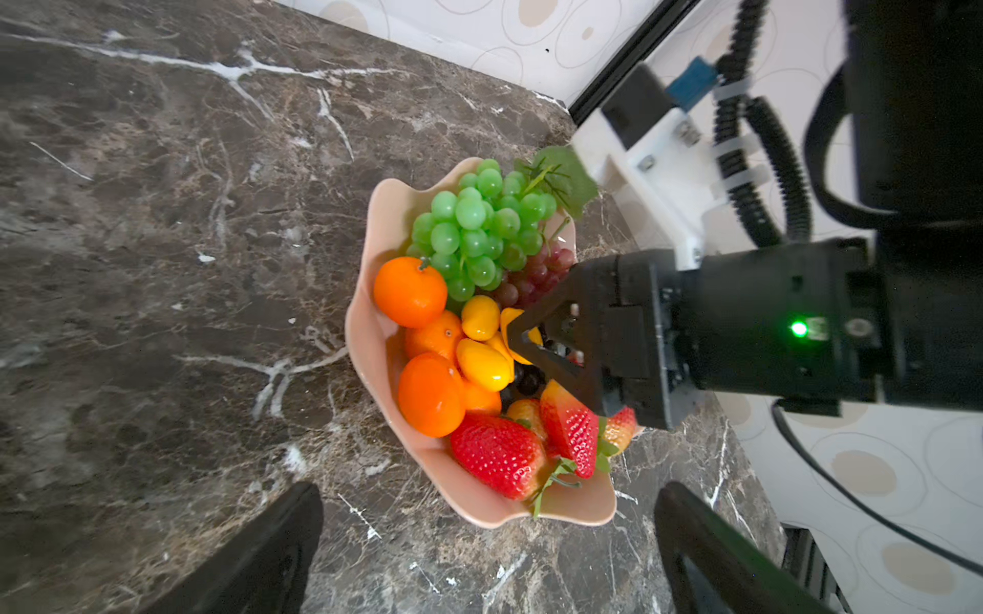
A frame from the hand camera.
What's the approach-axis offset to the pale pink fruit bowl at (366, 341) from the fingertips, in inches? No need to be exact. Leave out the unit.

4

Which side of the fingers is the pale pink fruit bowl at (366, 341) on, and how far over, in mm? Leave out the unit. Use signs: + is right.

-61

